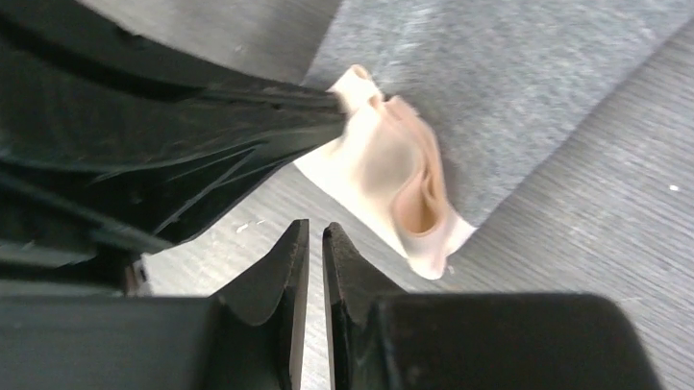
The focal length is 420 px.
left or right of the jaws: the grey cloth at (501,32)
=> Right.
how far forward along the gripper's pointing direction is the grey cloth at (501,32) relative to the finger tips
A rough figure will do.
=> 3 centimetres.
